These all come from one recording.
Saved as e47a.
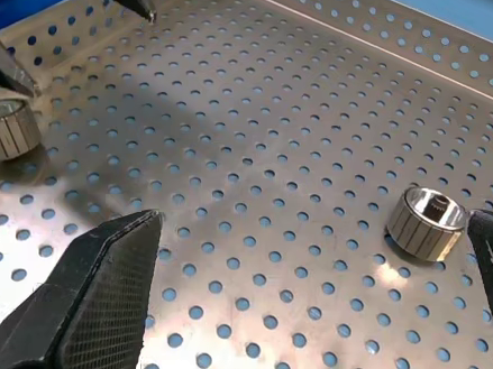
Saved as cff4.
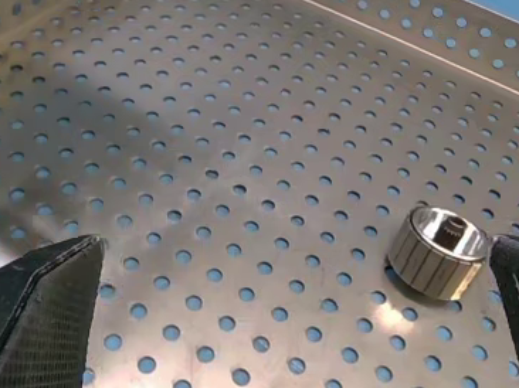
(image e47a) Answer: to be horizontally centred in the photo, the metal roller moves left.
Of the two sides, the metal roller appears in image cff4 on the right.
